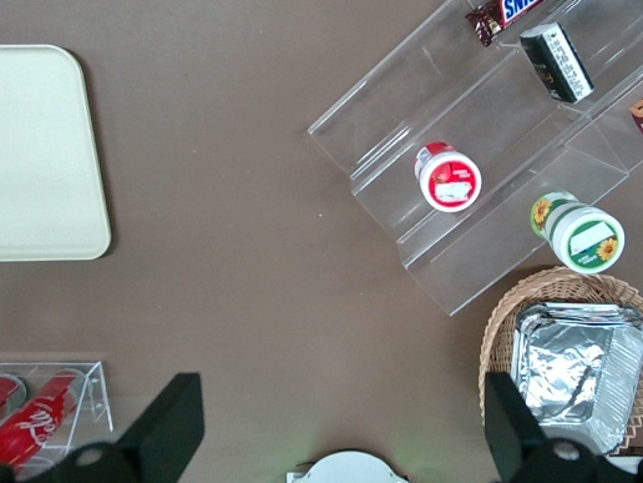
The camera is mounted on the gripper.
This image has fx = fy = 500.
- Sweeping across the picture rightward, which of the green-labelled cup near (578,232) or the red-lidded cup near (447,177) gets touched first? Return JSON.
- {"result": "the red-lidded cup"}
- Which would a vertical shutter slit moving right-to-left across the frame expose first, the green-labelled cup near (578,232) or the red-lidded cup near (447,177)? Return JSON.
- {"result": "the green-labelled cup"}
